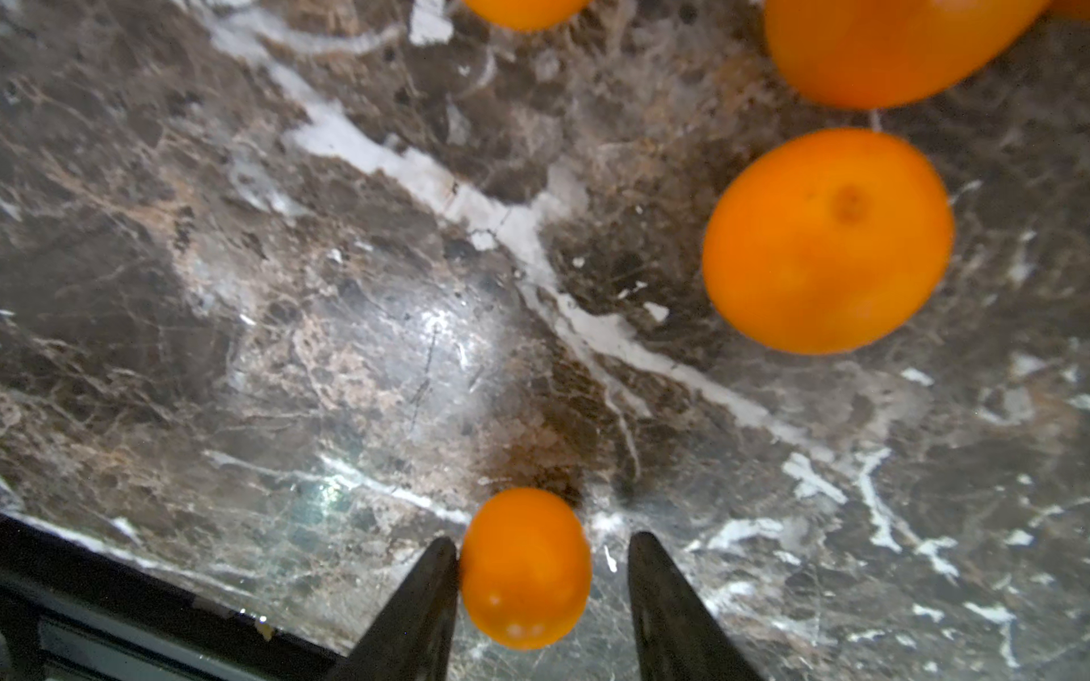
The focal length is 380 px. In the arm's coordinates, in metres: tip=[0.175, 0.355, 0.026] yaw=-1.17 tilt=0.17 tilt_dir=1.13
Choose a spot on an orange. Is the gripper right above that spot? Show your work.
Orange: pixel (525, 581)
Spot straight below the gripper: (545, 556)
Offset right in the picture ≈ -0.003 m
Offset up in the picture ≈ 0.005 m (measured parallel to the ground, though from here the point appears below the landing spot)
Picture right, in the arm's axes = (cos(yaw), sin(yaw)) = (cos(-1.17), sin(-1.17)) = (0.390, -0.921)
Picture up, in the arm's axes = (-sin(yaw), cos(yaw)) = (0.921, 0.390)
Move = offset right × picture right + offset up × picture up = -0.003 × (0.390, -0.921) + 0.005 × (0.921, 0.390) = (0.003, 0.005) m
Goal = tip + move = (0.175, 0.355) + (0.003, 0.005) = (0.178, 0.360) m
Length of the move = √(0.003² + 0.005²) = 0.006 m
Lined up (within 0.02 m)? 0.006 < 0.02, so yes
